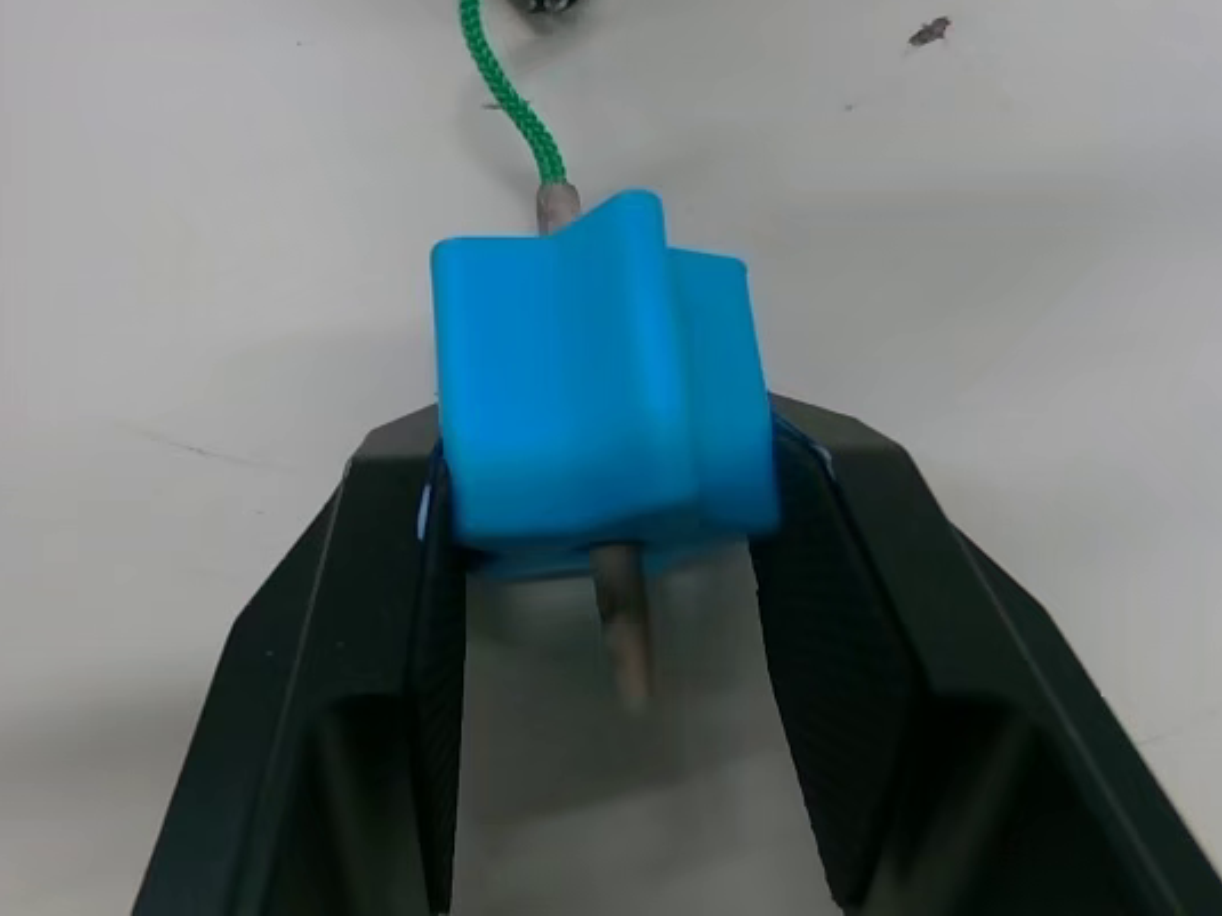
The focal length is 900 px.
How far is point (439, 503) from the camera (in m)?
0.07
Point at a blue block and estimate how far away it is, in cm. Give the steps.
Location: (604, 403)
Endpoints: (442, 407), (759, 360)
Apparent span = sqrt((759 - 442)**2 + (407 - 360)**2) = 320 px
Actual span ~ 2.9 cm
Distance = focal length * actual span / apparent span = 900 * 2.9 / 320 = 8.2 cm
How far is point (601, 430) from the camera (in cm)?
7.5
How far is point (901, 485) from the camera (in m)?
0.07
